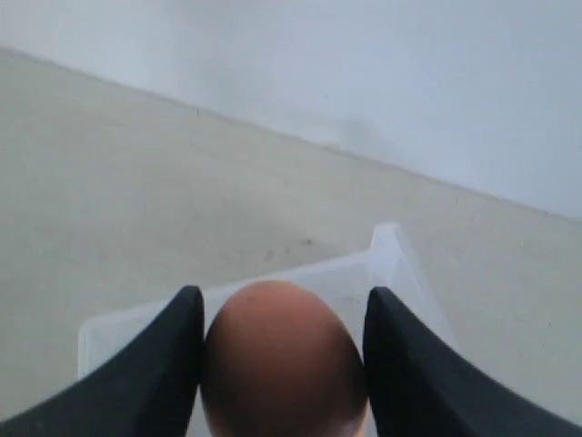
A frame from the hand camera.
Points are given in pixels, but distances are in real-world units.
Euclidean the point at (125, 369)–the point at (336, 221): 36.7 centimeters
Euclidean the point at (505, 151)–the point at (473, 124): 4.1 centimeters
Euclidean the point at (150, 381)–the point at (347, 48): 36.5 centimeters
